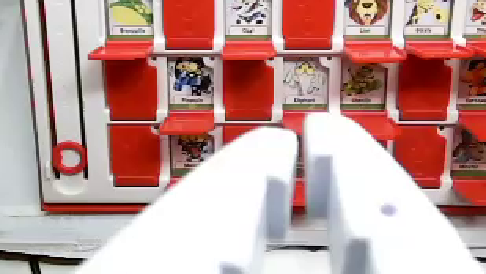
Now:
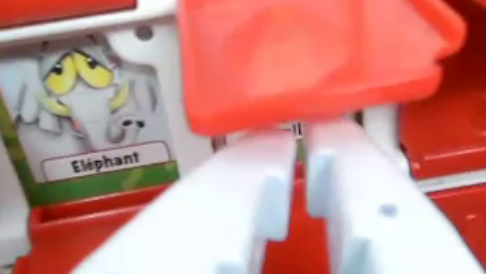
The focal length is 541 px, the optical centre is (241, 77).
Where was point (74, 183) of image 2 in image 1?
[293, 105]
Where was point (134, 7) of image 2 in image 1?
[330, 49]
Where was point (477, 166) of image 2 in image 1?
[420, 117]
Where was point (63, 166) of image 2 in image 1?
[292, 99]
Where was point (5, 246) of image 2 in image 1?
[275, 115]
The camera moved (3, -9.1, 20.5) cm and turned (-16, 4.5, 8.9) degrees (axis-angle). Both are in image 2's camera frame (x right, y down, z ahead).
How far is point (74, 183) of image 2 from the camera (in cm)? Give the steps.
Same point in image 1: (293, 105)
Lens distortion: small
Corrected for the turn = (293, 105) rotated by (16, -4.5, -8.9) degrees = (243, -53)
Shift in y = -53 − 183 = -236 px
Pixels from centre = -53 − 77 = -130 px
Depth = (focal length × move down − pixels from centre × move ahead) / shift = (541 × (-9.1) − (-130) × 20.5) / (-236) = (-4923.1 − (-2665)) / (-236) = -2258.1 / (-236) = 9.6 cm
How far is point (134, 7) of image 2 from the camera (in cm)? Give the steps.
Same point in image 1: (330, 49)
Lens distortion: small
Corrected for the turn = (330, 49) rotated by (16, -4.5, -8.9) degrees = (273, -118)
Shift in x = 273 − 134 = 139 px
Pixels from centre = 273 − 241 = 32 px
Depth = (focal length × move right − pixels from centre × move ahead) / shift = (541 × 3 − 32 × 20.5) / 139 = (1623 − 656) / 139 = 967 / 139 = 7.0 cm
